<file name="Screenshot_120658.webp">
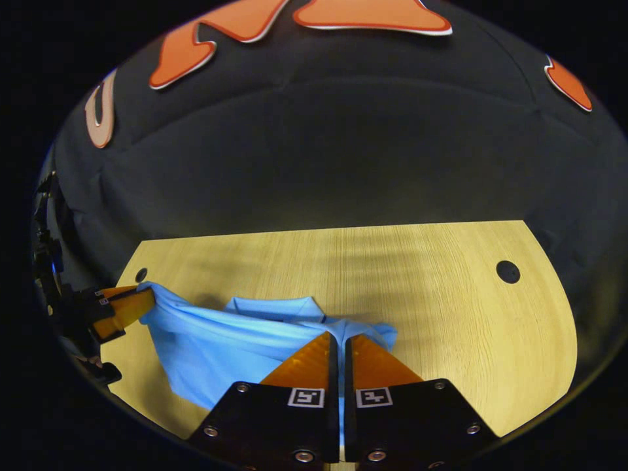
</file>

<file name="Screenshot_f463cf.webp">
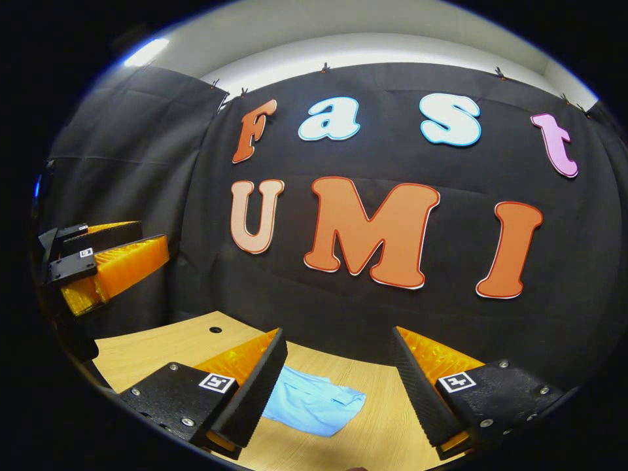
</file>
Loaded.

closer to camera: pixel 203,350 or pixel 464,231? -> pixel 464,231
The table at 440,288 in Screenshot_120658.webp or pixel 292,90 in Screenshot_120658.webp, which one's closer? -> pixel 292,90 in Screenshot_120658.webp
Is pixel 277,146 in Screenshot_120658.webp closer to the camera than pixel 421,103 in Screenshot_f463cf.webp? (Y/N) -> Y
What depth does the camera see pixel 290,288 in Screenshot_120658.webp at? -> 31.3cm
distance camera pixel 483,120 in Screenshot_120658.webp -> 13.6cm
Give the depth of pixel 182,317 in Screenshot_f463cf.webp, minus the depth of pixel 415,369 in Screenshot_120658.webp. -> 53.6cm
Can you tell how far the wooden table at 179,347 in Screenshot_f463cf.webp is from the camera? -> 49.1cm
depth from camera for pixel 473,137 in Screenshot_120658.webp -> 16.1cm
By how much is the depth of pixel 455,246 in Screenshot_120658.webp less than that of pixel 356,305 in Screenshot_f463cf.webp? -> 25.7cm
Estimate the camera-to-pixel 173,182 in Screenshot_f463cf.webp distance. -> 83.7cm
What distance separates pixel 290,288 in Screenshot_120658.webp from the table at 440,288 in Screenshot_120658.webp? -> 22.7cm
